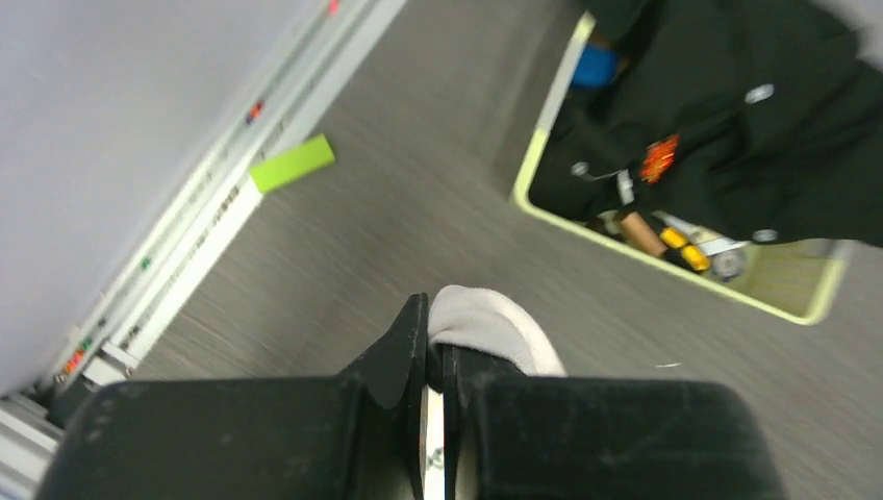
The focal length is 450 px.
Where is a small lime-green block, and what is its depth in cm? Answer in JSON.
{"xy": [302, 160], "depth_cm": 40.7}
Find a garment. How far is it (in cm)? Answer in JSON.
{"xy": [746, 80], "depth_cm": 35.5}
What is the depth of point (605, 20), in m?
0.36
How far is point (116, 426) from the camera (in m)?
0.03
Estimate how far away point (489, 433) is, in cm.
3.2
